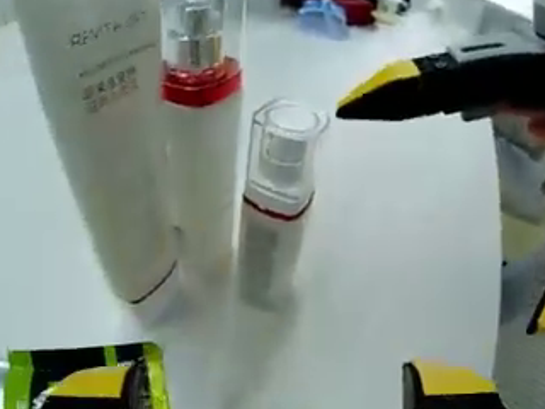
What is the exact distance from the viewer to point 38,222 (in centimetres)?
23.6

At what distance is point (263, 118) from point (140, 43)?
57 millimetres

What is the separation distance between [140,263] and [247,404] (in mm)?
92

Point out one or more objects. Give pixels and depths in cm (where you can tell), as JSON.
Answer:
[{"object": "white squeeze tube", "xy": [103, 109], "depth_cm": 10.5}, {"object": "flat green-and-black sachet", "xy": [48, 391]}, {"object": "small clear-capped pump bottle", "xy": [271, 203]}, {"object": "taller red-collared bottle", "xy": [201, 118], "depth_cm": 15.0}]

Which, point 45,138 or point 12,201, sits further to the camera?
point 45,138

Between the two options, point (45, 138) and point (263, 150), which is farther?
point (45, 138)

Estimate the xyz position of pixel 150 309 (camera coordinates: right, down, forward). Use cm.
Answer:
(-6.6, 5.7, 18.2)

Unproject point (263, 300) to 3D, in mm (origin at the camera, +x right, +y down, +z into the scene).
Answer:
(-5, 58, 212)

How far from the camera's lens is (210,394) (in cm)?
16.8

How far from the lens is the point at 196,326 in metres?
0.198

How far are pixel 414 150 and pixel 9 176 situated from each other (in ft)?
1.375

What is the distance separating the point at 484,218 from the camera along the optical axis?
0.307m

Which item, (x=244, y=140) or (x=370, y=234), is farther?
(x=244, y=140)

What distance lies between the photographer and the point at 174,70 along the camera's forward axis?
14.1 cm

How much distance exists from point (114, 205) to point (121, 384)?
0.223ft

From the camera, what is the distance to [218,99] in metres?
0.151

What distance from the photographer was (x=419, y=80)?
0.162 metres

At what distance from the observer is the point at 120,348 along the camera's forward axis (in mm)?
176
